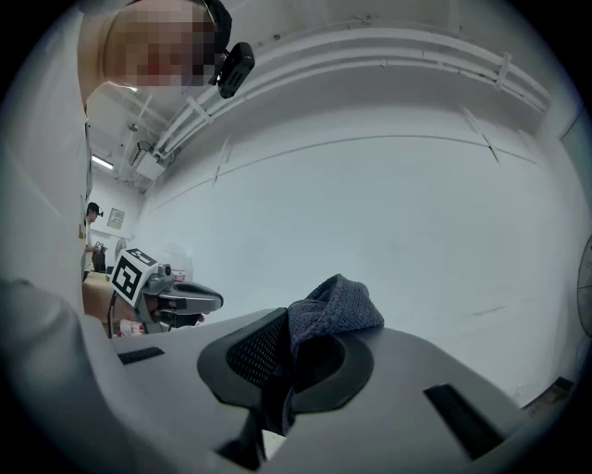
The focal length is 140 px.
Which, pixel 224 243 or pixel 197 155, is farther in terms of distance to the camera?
pixel 197 155

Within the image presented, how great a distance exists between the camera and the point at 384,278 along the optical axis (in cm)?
57.6

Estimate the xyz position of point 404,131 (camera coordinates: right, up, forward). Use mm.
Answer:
(737, 713, 676)

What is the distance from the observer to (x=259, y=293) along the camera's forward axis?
79.1 cm

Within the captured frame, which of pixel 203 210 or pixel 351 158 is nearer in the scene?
pixel 351 158

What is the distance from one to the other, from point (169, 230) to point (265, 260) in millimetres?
1637

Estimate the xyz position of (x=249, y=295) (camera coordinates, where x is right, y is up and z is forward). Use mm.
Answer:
(-295, -371, 811)

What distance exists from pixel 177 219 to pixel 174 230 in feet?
0.435

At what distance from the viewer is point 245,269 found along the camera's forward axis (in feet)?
2.840

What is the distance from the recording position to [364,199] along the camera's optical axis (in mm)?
694

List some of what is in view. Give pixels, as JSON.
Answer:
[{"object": "dark cloth", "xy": [338, 301]}]

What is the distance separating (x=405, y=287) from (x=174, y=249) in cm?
171.1

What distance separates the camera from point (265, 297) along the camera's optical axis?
76.7 centimetres

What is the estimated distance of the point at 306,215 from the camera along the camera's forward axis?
2.612ft

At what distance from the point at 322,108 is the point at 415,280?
1.495 meters

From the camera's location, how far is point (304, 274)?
719 millimetres

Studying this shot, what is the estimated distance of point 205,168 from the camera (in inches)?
56.94

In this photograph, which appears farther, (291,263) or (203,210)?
(203,210)
